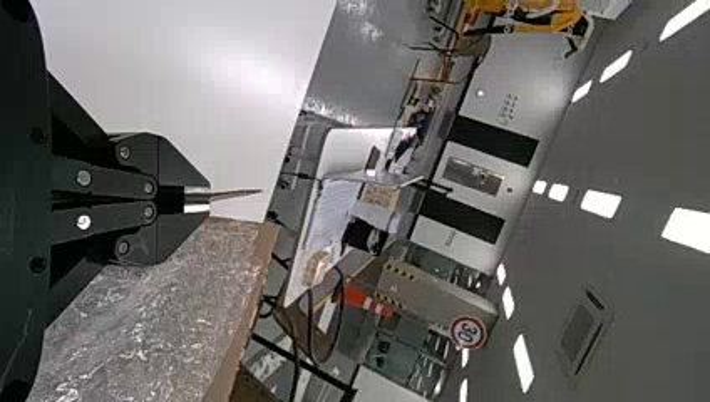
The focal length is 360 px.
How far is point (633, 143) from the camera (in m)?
4.44
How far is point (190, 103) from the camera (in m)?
0.38
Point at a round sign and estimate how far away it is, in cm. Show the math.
Position in the image: (466, 327)
Edges: (451, 333), (484, 333)
Apparent size = 484 - 451 = 33 px
True size ~ 41.9 cm
Depth = focal length * true size / apparent size = 360 * 41.9 / 33 = 457.1 cm
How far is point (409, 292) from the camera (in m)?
8.26
